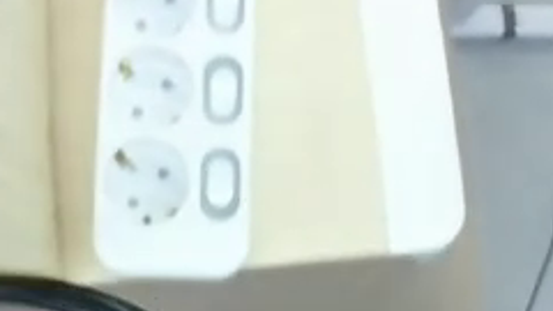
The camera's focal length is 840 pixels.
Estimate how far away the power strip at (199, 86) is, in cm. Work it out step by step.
Actual span ≈ 6.8 cm
Opposite edges: (102, 84), (252, 88)
Apparent span = √((252 - 102)² + (88 - 84)²) = 150 px
Depth = focal length × actual span / apparent span = 840 × 6.8 / 150 = 38.1 cm
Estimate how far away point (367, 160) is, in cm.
41.2
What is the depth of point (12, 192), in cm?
30.9
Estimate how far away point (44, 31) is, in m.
0.39
